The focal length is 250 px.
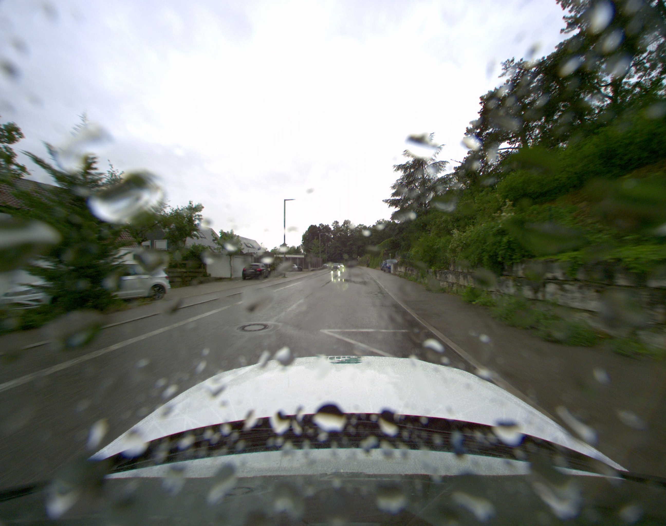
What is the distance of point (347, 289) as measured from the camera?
14.5 m

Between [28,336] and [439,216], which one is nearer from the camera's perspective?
[28,336]

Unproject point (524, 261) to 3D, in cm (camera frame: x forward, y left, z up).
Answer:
(655, -491, 1)

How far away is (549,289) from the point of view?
219 inches

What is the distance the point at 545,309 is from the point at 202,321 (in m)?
8.27

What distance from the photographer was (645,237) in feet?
14.2

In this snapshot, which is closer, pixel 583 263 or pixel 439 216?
pixel 583 263

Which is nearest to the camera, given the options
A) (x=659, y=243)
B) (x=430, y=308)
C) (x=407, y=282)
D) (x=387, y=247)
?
(x=659, y=243)

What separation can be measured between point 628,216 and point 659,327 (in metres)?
2.43

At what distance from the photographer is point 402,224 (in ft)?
107

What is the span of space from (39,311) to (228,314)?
4183 millimetres

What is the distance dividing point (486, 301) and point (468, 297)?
125cm

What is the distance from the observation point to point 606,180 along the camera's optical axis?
8586 millimetres

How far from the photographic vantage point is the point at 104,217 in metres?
7.29

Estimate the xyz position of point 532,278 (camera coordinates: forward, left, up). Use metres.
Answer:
(6.18, -4.84, -0.41)

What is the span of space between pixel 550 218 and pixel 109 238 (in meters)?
12.2

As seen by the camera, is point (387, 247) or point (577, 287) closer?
point (577, 287)

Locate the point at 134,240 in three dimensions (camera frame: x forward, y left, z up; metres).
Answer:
(7.77, 6.32, 0.66)

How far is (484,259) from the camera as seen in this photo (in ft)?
24.6

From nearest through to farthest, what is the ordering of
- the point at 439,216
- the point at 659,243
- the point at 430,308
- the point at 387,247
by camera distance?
the point at 659,243
the point at 430,308
the point at 439,216
the point at 387,247

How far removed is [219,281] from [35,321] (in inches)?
619

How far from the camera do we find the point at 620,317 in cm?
402

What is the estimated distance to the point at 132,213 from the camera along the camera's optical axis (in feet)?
52.9
